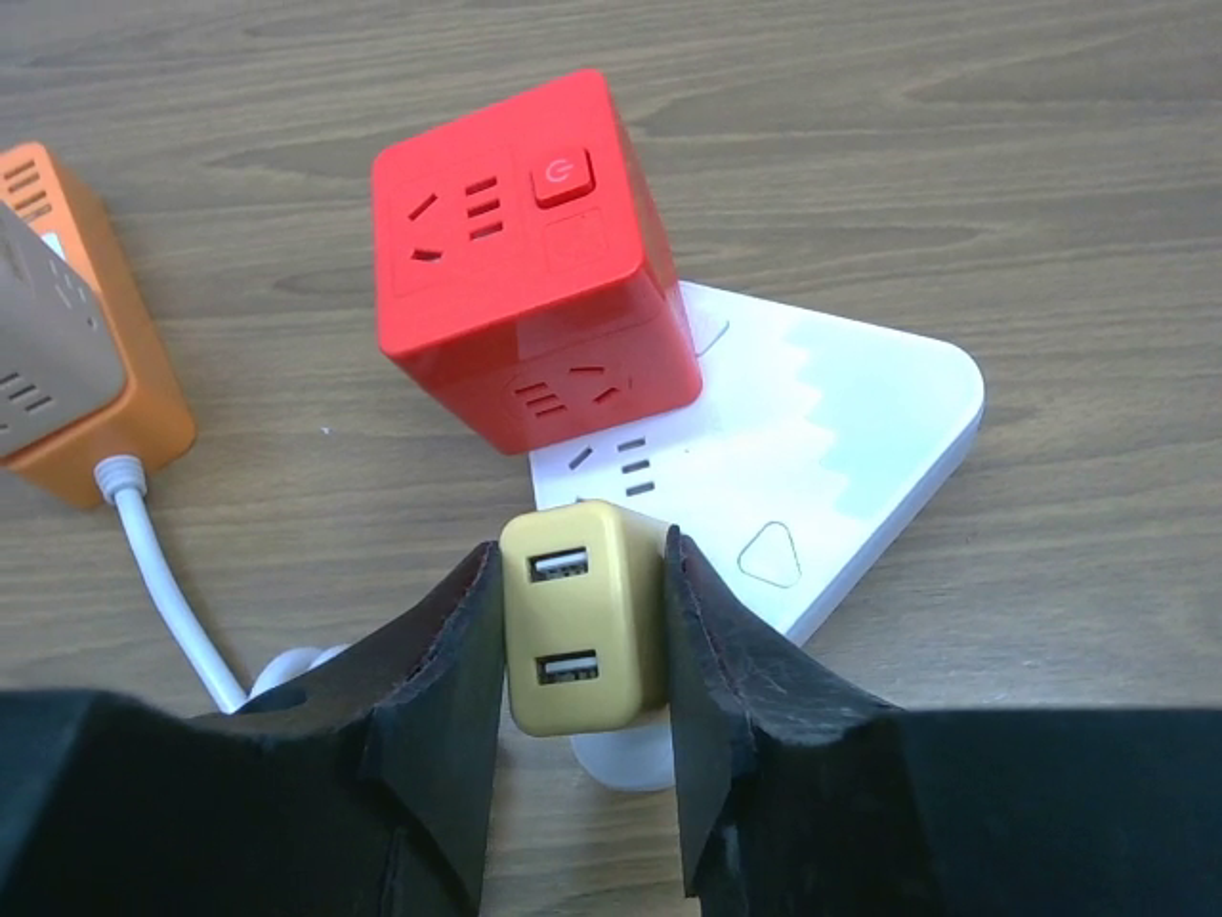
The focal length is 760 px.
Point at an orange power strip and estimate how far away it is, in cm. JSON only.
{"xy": [77, 363], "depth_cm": 21.0}
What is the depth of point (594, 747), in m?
0.170
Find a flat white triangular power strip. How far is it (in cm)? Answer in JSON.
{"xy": [841, 442], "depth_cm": 18.3}
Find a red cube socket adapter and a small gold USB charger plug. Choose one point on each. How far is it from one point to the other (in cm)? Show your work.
Red cube socket adapter: pixel (526, 249), depth ≈ 15.0 cm
Small gold USB charger plug: pixel (583, 621), depth ≈ 13.3 cm
Difference across the image ≈ 7.1 cm
Depth difference = 15.0 - 13.3 = 1.7 cm
Distance = √(difference across the image² + depth difference²) = √(7.1² + 1.7²) = 7.3 cm
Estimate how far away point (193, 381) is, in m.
0.251
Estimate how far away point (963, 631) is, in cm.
18.8
